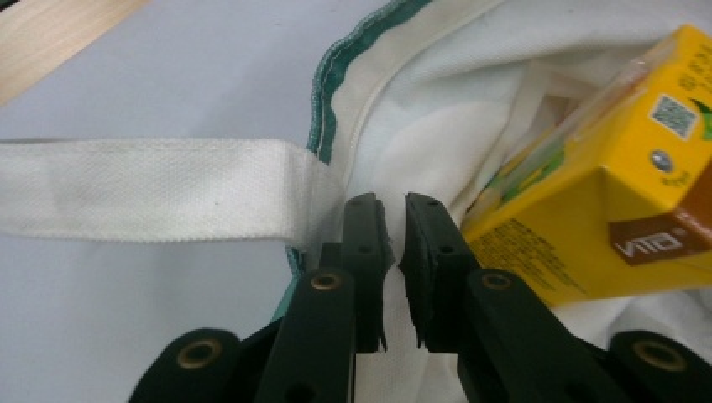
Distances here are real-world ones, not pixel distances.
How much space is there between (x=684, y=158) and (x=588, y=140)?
0.067ft

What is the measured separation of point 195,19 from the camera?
21.9 cm

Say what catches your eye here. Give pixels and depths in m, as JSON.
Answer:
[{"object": "carton", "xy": [607, 209], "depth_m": 0.089}, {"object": "handle strap", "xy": [153, 188], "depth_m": 0.066}]

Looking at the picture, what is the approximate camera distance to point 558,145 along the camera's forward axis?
0.100 metres

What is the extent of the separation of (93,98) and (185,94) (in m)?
0.047

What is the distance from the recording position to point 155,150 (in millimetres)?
65

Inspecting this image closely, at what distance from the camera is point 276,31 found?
0.224 meters

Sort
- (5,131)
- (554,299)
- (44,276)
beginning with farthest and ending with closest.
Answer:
(5,131) > (44,276) > (554,299)

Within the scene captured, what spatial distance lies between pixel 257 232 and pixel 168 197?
0.059ft

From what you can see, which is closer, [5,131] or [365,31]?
[365,31]

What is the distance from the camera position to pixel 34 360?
14.8 centimetres

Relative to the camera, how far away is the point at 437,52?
11.0 cm

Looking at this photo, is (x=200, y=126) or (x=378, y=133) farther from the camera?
(x=200, y=126)

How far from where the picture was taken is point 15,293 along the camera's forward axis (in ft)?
0.513

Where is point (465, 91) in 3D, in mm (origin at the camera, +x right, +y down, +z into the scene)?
(38, -38, 127)

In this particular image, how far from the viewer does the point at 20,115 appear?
18.5 cm

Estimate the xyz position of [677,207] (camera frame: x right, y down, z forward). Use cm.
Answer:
(7.1, 0.1, 8.0)

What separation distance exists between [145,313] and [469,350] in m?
0.146
